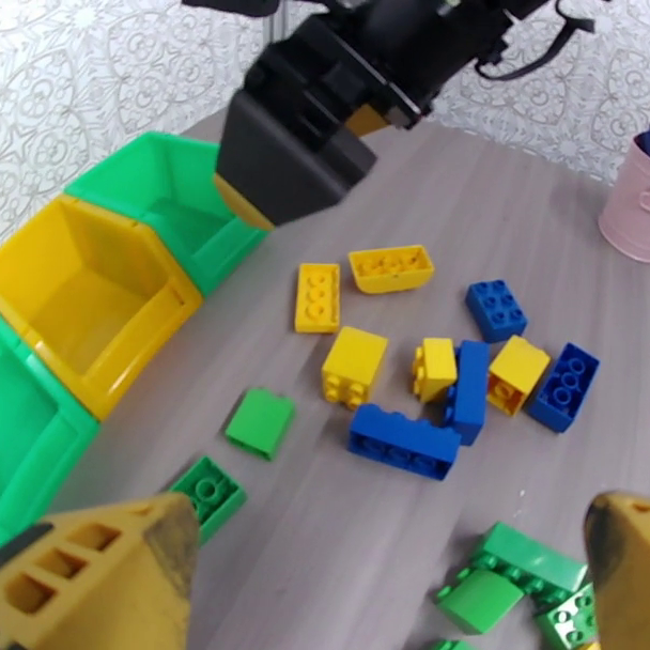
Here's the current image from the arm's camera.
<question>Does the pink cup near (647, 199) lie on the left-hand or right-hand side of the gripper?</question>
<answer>Right.</answer>
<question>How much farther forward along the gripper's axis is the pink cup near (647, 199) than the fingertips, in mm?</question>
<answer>About 334 mm.</answer>
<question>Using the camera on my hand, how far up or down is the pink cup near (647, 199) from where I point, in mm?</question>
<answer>Up: 7 mm.</answer>
